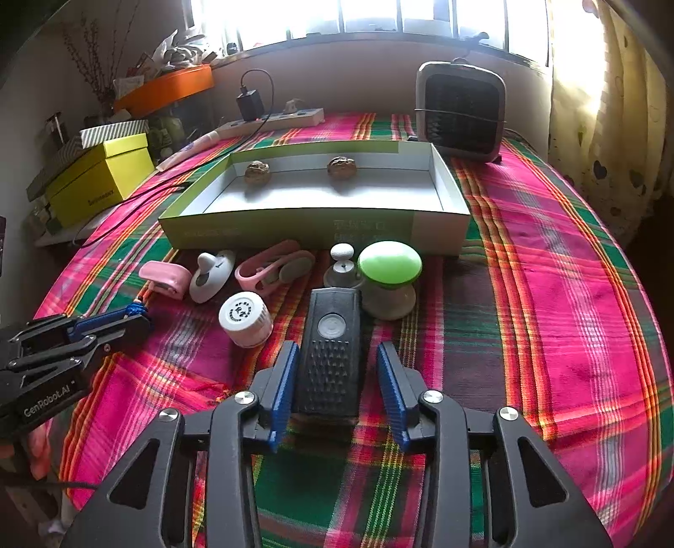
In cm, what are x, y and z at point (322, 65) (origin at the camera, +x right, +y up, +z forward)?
(-2.9, 53.2, 46.7)

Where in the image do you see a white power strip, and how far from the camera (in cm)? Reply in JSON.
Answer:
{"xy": [274, 120], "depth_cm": 44.4}

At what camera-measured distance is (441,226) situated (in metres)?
0.151

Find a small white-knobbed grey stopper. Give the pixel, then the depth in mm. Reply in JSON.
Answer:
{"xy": [343, 268], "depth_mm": 145}

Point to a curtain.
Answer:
(611,105)

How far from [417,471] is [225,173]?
32.5cm

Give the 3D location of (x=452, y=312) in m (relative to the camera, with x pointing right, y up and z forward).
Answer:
(0.069, -0.017, 0.140)

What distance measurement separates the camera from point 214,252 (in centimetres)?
19.6

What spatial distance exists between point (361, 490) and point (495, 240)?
0.194 m

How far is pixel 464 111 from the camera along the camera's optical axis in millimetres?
234

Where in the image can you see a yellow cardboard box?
[98,179]

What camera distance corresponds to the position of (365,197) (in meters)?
0.226

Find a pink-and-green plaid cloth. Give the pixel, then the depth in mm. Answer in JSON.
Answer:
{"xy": [548, 261], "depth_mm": 157}

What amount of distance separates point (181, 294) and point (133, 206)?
0.298 metres

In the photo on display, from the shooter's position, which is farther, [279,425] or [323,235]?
[323,235]

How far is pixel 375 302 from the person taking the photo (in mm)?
137

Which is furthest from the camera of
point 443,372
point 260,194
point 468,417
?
point 260,194

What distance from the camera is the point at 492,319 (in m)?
0.133

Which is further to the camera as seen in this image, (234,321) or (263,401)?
(234,321)

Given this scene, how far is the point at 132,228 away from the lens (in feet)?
0.857

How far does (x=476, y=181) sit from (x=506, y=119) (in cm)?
44.8

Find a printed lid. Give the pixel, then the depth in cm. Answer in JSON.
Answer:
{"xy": [245, 317], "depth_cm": 12.9}

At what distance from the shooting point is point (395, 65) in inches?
17.32
